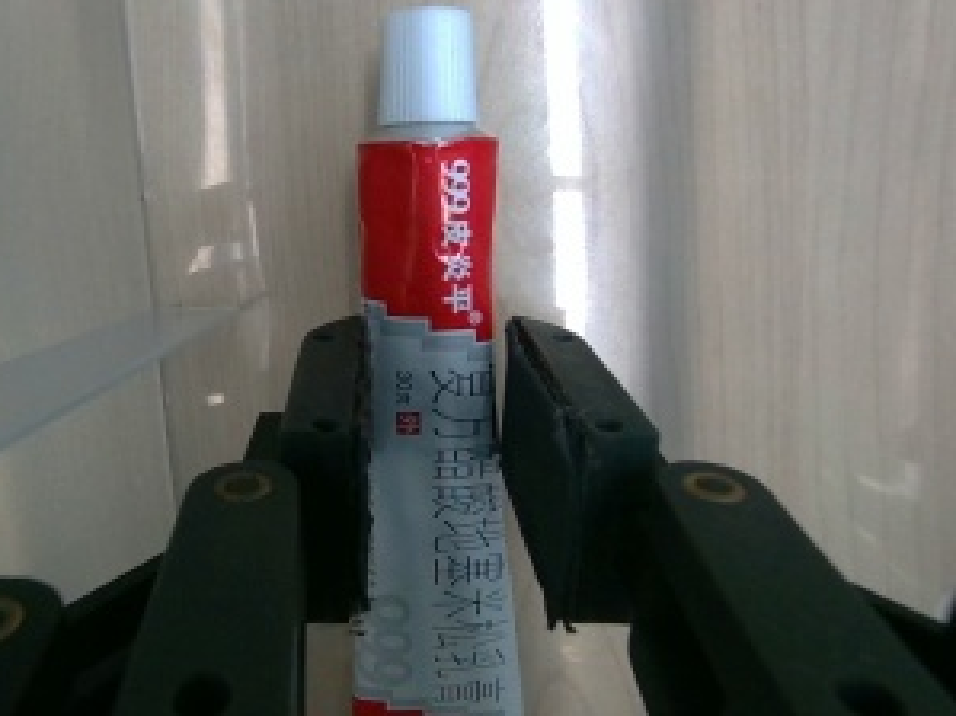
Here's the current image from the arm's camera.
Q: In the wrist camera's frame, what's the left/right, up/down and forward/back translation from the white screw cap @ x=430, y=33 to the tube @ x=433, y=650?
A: Right by 0.1 centimeters; down by 8.4 centimeters; forward by 0.8 centimeters
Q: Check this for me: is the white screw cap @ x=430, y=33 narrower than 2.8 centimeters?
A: Yep
